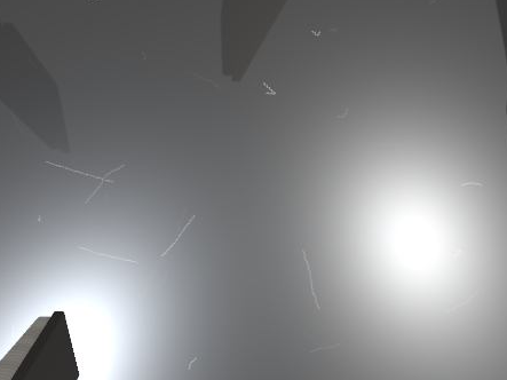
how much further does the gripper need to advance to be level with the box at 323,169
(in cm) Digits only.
4.4
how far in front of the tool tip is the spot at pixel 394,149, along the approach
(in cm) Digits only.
4.4
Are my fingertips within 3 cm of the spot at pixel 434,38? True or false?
False
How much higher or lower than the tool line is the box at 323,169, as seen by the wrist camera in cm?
up: 1.6
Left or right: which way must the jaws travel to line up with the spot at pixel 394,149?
right
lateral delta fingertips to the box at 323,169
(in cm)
left: 0.6
